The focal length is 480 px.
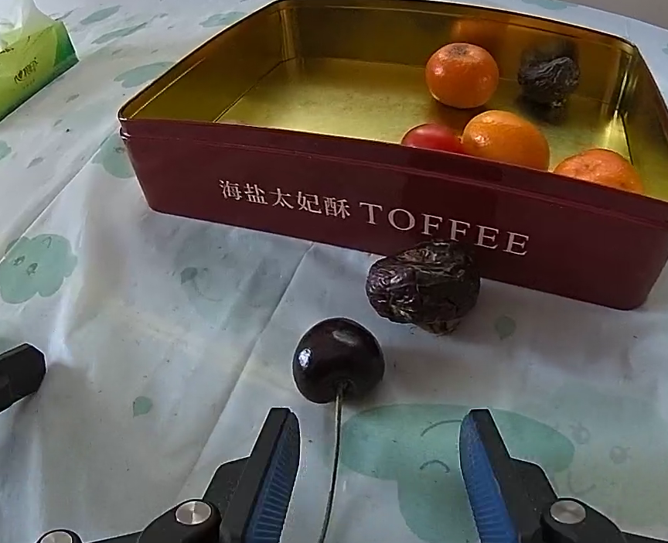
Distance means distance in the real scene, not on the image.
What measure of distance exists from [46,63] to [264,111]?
0.29 m

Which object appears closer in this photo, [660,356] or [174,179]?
[660,356]

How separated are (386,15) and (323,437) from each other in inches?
10.36

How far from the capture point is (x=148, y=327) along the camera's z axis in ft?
0.57

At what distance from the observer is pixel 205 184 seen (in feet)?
0.63

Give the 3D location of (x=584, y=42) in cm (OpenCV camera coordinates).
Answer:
(14.9, -14.3, 23.7)

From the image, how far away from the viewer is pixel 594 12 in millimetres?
381

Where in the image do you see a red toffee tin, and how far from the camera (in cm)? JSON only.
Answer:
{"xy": [305, 193], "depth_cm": 17.7}

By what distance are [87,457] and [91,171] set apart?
0.18 meters

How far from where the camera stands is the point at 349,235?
0.18m

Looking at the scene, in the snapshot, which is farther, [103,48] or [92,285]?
[103,48]

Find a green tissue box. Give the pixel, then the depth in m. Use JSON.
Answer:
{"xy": [11, 81], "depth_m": 0.343}

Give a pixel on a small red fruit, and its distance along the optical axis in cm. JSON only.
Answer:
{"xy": [432, 137], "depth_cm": 19.1}

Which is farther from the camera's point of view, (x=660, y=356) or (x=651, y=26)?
(x=651, y=26)

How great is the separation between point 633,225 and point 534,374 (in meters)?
0.06

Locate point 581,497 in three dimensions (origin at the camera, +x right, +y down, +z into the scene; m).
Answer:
(0.071, 0.066, 0.114)

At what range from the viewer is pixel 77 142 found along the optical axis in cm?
28.7

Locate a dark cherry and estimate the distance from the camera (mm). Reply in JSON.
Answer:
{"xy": [337, 369], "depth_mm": 135}

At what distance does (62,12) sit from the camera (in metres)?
0.83

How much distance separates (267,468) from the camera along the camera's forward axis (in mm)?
91

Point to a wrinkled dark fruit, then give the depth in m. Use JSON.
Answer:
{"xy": [548, 73], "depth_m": 0.237}

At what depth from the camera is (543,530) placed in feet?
0.22
